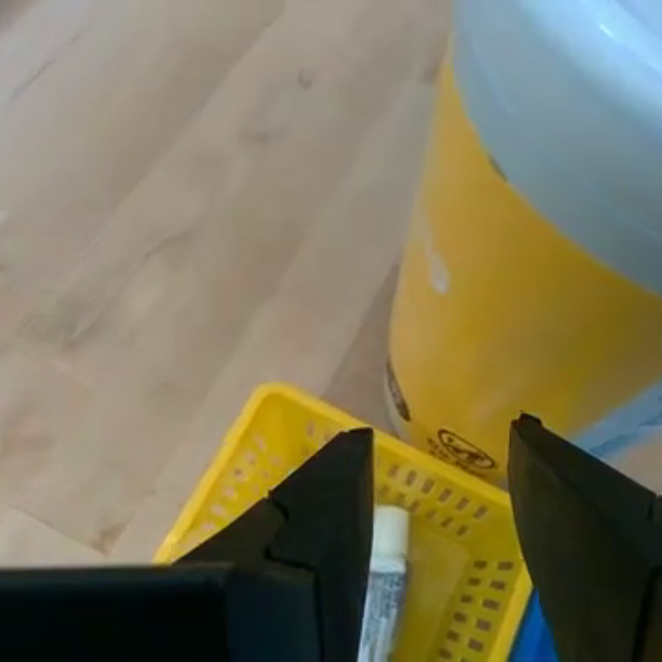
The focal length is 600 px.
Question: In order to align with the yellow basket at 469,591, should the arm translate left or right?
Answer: Right

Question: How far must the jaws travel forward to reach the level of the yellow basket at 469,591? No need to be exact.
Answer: 8 centimeters

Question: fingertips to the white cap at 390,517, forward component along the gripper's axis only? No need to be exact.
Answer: 10 centimeters

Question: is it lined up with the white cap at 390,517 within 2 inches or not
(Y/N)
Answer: N

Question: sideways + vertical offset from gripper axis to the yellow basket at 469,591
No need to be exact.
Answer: Right 2 centimeters, down 11 centimeters

